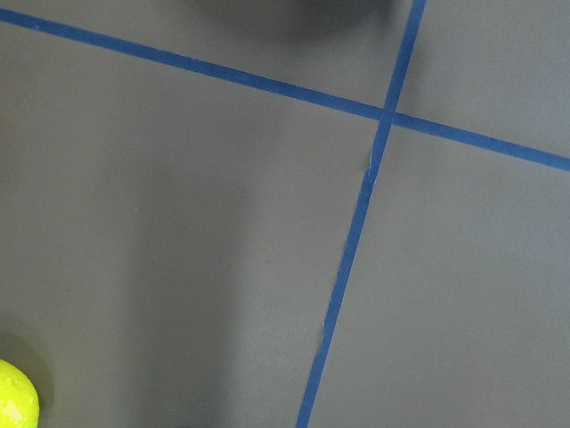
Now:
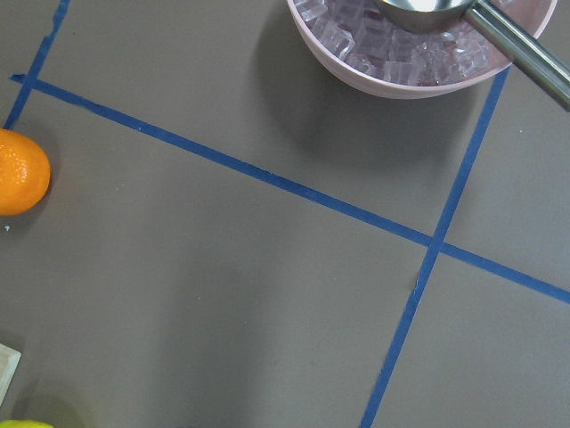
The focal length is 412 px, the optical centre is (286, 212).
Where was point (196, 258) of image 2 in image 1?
[125, 166]
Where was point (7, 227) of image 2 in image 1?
out of view
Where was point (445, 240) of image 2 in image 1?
[397, 110]
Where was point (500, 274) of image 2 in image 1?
[460, 140]
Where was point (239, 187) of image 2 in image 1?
[160, 80]
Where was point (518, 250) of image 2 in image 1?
[479, 110]
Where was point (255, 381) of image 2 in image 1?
[210, 287]
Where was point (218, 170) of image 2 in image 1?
[134, 64]
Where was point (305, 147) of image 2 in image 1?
[228, 23]
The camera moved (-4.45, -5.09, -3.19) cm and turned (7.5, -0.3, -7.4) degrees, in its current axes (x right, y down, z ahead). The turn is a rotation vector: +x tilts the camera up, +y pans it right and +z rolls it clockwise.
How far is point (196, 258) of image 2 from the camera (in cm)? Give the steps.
Match in image 1: (125, 166)
Lens distortion: small
With the camera's turn undone = (125, 166) rotated by (-7.5, 0.3, 7.4) degrees = (133, 200)
Shift in x = 133 - 196 = -63 px
Pixels from centre = 133 - 286 = -153 px
Depth = (focal length * move right - pixels from centre * move ahead) / shift = (412 * (-4.45) - (-153) * (-3.19)) / (-63) = (-1833.4 - 488.07) / (-63) = -2321.47 / (-63) = 36.8 cm
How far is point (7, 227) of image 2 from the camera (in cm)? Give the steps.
Match in image 1: out of view, so can't triangulate
Depth ≈ 37.2 cm
